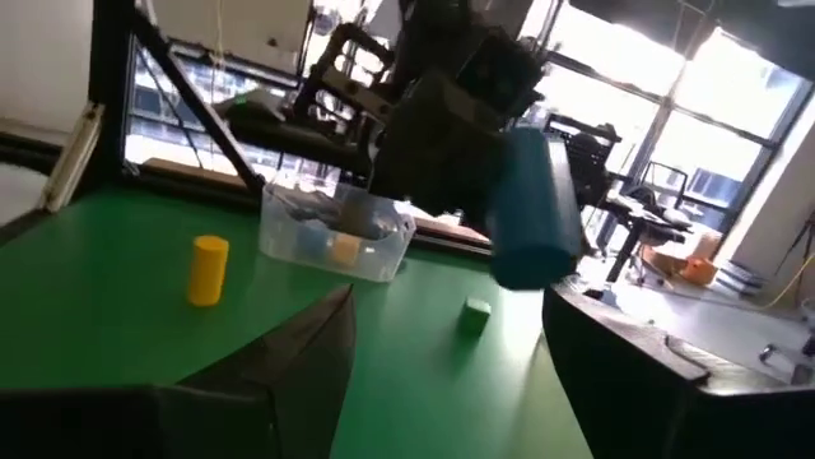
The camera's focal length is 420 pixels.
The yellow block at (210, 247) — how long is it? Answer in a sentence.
I make the yellow block at (210, 247) about 2.7 inches.
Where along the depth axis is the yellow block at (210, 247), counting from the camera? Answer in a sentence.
It's about 15.0 inches away.
